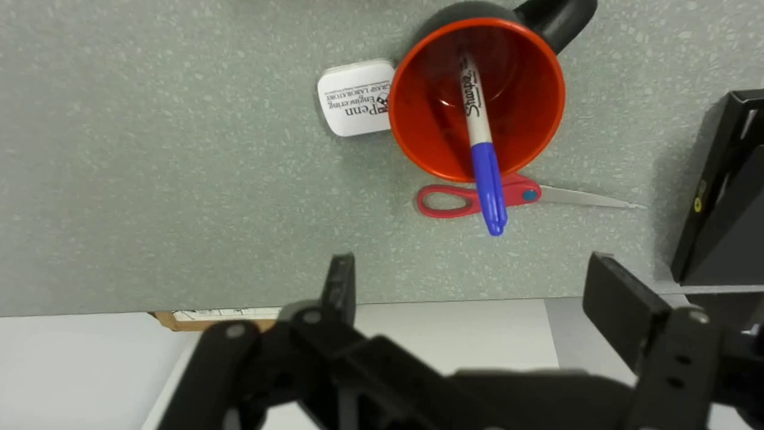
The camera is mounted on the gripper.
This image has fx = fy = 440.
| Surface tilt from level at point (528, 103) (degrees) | 81 |
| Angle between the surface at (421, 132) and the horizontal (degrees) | 85 |
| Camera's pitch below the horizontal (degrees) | 53 |
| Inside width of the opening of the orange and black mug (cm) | 8.2 |
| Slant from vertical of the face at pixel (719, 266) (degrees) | 75 |
